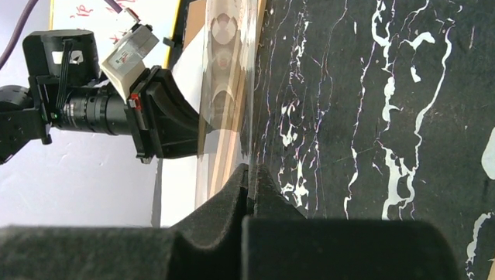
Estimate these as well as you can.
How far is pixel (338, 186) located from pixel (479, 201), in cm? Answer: 10.2 cm
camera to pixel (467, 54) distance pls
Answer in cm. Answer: 16.4 cm
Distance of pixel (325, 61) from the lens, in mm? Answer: 270 mm
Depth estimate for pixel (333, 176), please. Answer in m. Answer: 0.252 m
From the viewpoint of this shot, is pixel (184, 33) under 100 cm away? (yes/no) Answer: yes
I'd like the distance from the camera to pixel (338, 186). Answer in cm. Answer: 24.7 cm
